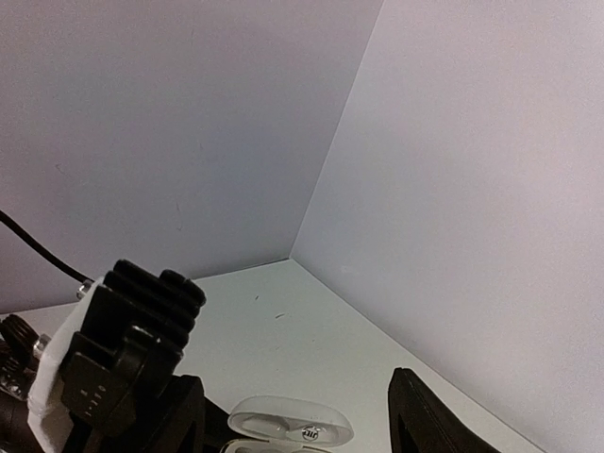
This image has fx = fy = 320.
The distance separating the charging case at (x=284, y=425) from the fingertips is 1.5 in.
